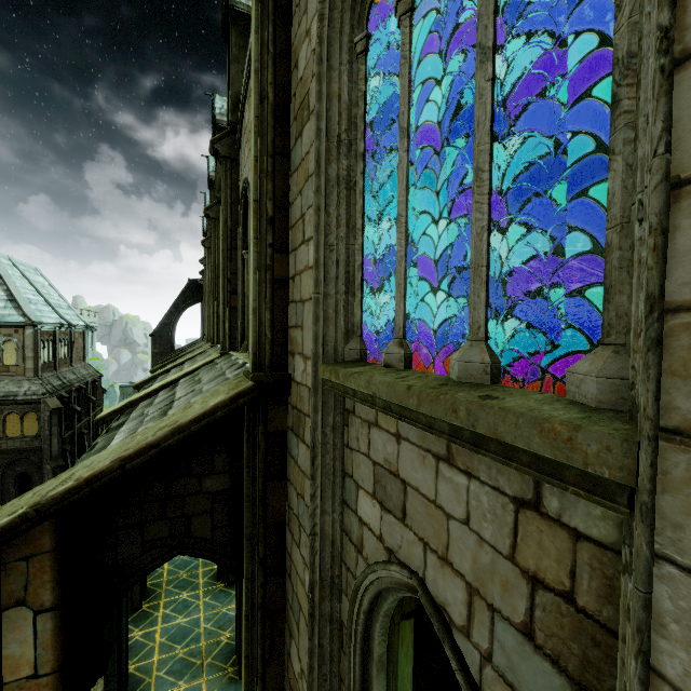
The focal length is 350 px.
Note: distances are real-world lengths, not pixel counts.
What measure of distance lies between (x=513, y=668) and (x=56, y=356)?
37.7 metres

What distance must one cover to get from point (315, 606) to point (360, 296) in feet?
12.0

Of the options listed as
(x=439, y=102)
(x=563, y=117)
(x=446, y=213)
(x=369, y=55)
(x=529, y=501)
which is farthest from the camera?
(x=446, y=213)

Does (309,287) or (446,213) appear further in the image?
(446,213)

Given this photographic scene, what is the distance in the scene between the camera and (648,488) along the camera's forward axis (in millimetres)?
1036

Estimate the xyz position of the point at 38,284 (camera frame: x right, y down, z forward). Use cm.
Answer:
(-2889, -574, 3250)

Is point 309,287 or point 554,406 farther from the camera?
point 309,287

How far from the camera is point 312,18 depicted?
4020 mm

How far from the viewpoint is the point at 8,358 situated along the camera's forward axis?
35.1m

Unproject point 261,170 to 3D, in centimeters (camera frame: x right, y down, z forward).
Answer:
(-117, -246, 484)

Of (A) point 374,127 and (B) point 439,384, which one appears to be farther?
(A) point 374,127

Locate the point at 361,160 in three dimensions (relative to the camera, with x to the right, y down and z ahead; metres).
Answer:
(0.17, -2.01, 3.75)

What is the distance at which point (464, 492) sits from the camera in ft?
7.25

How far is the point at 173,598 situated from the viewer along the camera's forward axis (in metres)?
9.90

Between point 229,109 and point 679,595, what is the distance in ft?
40.8

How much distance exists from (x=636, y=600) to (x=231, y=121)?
39.4 feet

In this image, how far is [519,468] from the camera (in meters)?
1.56

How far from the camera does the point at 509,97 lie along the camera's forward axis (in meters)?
14.5

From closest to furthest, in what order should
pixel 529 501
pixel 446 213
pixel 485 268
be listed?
pixel 529 501
pixel 485 268
pixel 446 213

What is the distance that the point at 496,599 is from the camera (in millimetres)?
1974

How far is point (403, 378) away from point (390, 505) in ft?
4.09

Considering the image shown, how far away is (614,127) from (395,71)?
386 cm

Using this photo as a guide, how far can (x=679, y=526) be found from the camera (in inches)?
38.8
